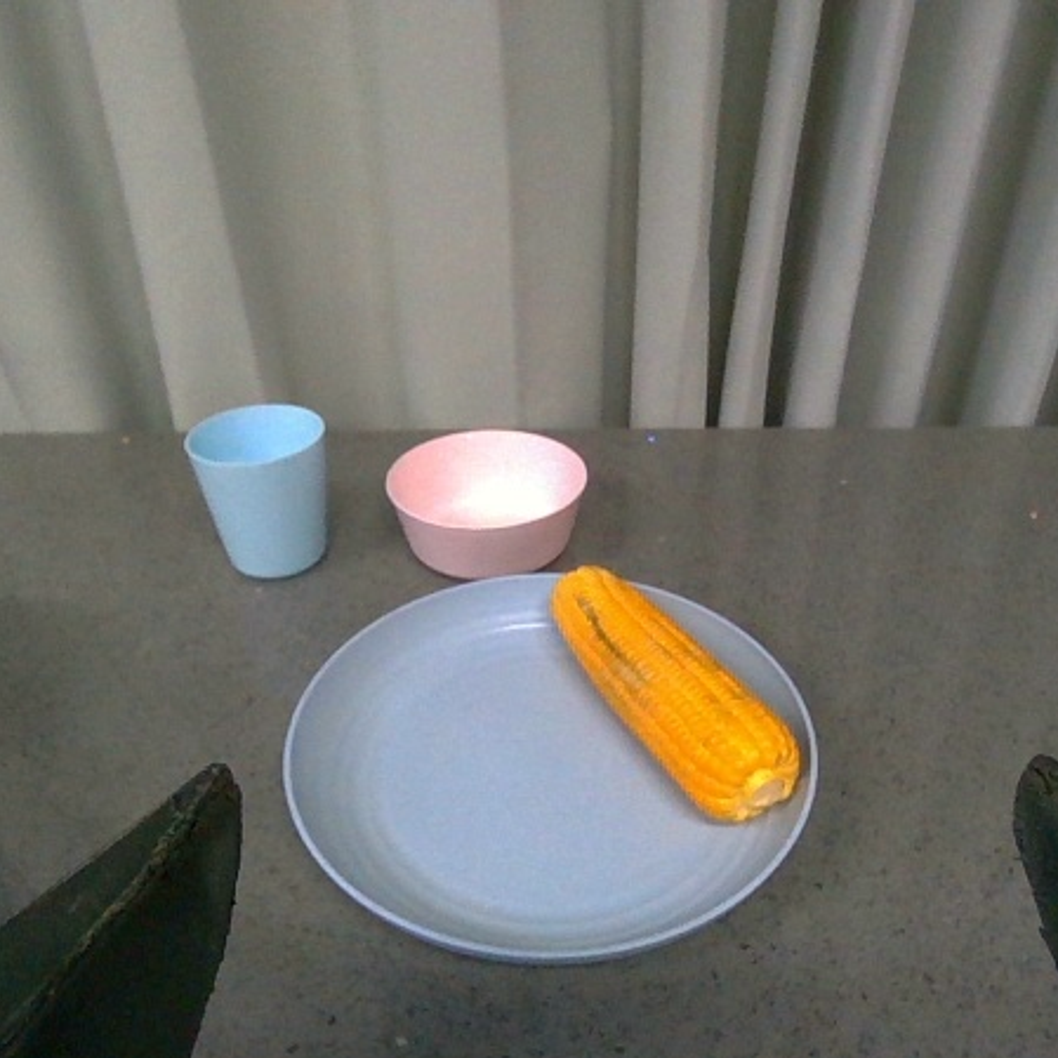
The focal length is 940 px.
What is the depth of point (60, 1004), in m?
0.068
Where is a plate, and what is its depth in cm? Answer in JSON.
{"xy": [432, 804], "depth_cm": 40.0}
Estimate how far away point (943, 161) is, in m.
0.611
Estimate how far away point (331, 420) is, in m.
0.753
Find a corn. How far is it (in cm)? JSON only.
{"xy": [677, 689], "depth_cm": 39.9}
